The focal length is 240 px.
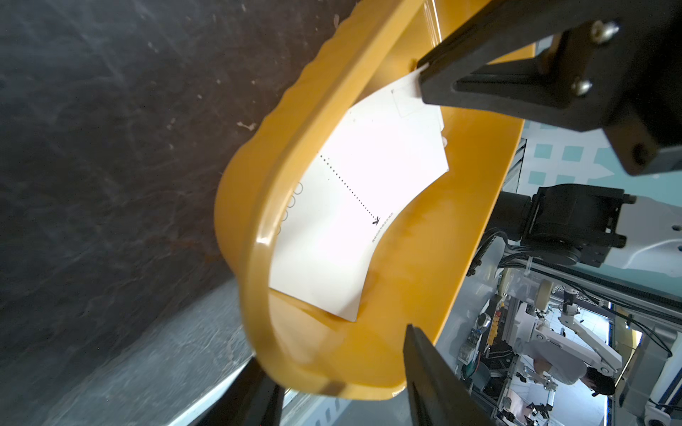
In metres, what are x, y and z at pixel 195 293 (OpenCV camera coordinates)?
(-0.065, 0.036, 0.105)

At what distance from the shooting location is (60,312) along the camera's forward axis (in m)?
0.08

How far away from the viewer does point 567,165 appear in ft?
1.69

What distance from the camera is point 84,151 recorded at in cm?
7.3

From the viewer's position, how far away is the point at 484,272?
0.51 metres

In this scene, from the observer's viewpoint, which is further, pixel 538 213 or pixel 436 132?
pixel 538 213

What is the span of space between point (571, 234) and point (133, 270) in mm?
386

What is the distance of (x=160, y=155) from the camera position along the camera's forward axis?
0.09 meters

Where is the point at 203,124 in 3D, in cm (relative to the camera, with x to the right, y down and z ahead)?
(-5.5, -3.0, 9.3)

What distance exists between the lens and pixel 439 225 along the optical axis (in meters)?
0.18

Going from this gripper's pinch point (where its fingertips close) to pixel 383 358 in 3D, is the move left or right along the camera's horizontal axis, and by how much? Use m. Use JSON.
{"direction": "right", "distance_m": 0.021}

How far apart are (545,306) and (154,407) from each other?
2.741 ft

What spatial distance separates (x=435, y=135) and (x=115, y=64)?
0.16 metres

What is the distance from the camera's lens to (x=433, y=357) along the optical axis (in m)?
0.08

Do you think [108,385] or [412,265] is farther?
[412,265]

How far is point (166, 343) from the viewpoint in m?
0.10

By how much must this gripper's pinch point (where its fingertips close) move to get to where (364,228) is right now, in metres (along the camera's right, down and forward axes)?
(0.014, -0.037, 0.066)

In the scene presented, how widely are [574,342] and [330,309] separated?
127.6 centimetres

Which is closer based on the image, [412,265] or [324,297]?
[324,297]

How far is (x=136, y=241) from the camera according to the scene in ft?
0.28

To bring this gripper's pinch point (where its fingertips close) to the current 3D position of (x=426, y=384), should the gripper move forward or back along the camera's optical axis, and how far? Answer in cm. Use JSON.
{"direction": "back", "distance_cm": 2.4}

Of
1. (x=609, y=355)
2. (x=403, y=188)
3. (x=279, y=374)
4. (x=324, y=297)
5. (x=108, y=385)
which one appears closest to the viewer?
(x=279, y=374)

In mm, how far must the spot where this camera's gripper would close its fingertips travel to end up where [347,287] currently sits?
64

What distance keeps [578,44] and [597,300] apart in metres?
0.68

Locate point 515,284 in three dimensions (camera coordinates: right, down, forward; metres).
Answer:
(0.492, 0.209, 0.683)

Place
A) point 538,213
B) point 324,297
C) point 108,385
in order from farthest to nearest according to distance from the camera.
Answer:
point 538,213 > point 324,297 > point 108,385
